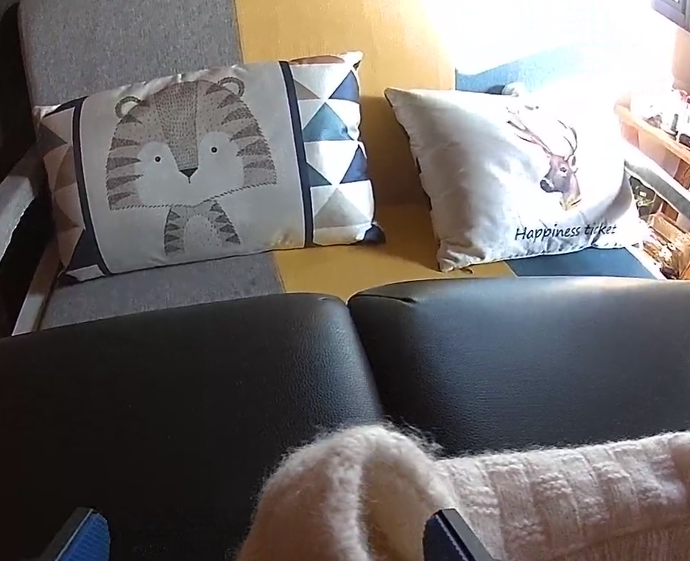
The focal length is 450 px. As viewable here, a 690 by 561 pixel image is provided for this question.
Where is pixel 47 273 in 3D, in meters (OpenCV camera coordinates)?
(-0.532, -0.037, 0.694)

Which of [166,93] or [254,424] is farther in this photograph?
[166,93]

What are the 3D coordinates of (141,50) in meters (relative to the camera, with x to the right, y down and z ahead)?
(-0.314, -0.411, 0.640)

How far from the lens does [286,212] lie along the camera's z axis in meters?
0.672

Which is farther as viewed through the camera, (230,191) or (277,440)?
(230,191)

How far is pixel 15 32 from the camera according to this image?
590mm

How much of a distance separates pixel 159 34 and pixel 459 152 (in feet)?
1.720

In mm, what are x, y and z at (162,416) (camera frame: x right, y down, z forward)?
(-107, 78, 240)

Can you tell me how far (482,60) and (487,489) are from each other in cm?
82.7

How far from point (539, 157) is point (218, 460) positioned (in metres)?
0.713

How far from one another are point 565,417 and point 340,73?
1.965 feet

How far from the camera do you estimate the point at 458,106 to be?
71.0 cm

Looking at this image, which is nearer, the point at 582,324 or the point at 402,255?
the point at 582,324

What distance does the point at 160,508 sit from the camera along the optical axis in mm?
195

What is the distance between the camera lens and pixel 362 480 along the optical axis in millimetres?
111

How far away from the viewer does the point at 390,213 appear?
0.803 metres

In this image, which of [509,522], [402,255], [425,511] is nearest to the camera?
[425,511]

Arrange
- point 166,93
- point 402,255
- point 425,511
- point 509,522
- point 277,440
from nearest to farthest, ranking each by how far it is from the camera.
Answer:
point 425,511 → point 509,522 → point 277,440 → point 166,93 → point 402,255

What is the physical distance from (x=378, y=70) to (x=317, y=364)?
637 mm

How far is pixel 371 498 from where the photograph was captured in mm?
111

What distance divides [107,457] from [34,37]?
0.772m

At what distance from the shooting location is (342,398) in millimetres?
261

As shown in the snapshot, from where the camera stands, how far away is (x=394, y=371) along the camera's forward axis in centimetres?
28.5
